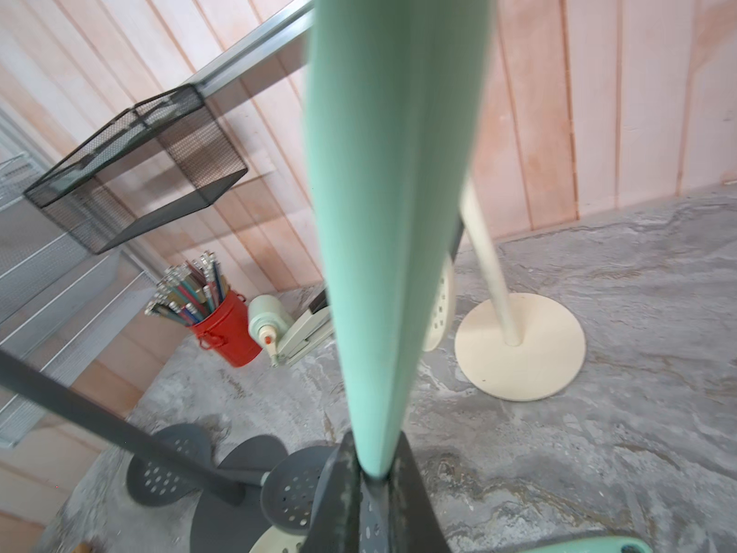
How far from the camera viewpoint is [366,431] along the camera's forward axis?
73mm

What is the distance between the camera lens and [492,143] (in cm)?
43.9

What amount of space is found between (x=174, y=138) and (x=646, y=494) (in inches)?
28.07

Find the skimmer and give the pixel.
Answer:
(394, 240)

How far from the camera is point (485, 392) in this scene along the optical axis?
0.345 m

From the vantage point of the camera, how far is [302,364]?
522 millimetres

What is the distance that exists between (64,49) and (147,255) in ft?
1.271

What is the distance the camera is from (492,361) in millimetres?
361

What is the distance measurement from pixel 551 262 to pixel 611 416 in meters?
0.205

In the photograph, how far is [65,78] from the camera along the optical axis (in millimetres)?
518

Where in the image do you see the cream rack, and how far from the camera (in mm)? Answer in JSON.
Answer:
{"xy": [541, 369], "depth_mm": 327}

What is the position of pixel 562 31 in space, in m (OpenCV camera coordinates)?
(0.224, -0.263, 0.345)

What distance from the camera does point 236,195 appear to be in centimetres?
61.4

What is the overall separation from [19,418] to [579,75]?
0.953 m

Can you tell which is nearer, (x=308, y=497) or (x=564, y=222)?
(x=308, y=497)

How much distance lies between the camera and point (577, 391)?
0.988 feet

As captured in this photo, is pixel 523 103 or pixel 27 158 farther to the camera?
pixel 27 158

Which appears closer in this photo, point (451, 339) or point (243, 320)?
point (451, 339)

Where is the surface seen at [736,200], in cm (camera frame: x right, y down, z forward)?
(44.0, -8.4, 35.5)
